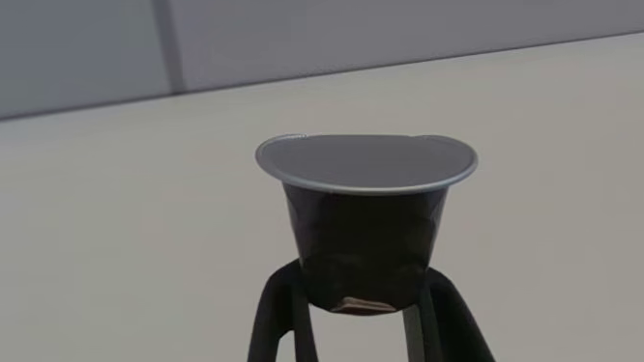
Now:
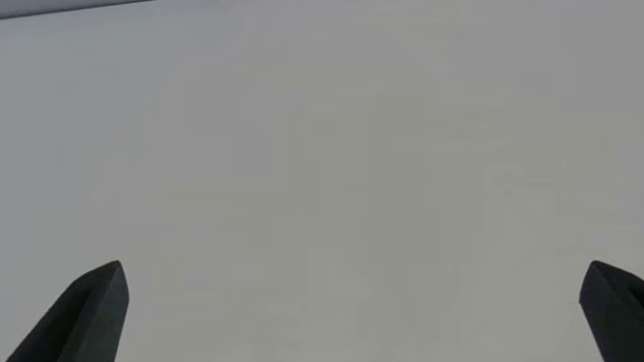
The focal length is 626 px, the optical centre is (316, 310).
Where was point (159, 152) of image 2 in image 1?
[136, 249]
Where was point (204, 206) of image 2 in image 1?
[185, 303]
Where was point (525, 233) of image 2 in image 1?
[514, 315]
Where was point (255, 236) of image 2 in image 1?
[240, 332]
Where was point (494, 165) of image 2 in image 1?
[477, 249]
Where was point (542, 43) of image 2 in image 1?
[512, 130]
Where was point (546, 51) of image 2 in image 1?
[516, 137]
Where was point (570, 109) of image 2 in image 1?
[546, 191]
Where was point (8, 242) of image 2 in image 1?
out of view
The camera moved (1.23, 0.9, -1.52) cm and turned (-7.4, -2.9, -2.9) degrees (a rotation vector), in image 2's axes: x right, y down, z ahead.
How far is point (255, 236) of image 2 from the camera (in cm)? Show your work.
Match in image 1: (240, 332)
Lens distortion: small
Without the rotation = (240, 332) rotated by (7.4, 2.9, 2.9) degrees = (273, 248)
Shift in x = 273 - 255 = 18 px
Pixels from centre = 273 - 316 = -43 px
Depth = (focal length * move right - pixels from centre * move ahead) / shift = (626 * 1.23 - (-43) * (-1.52)) / 18 = (769.98 - 65.36) / 18 = 704.62 / 18 = 39.1 cm
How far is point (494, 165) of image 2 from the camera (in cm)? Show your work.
Match in image 1: (477, 249)
Lens distortion: small
Without the rotation = (477, 249) rotated by (7.4, 2.9, 2.9) degrees = (520, 174)
Shift in x = 520 - 494 = 26 px
Pixels from centre = 520 - 316 = 204 px
Depth = (focal length * move right - pixels from centre * move ahead) / shift = (626 * 1.23 - 204 * (-1.52)) / 26 = (769.98 - (-310.08)) / 26 = 1080.06 / 26 = 41.5 cm
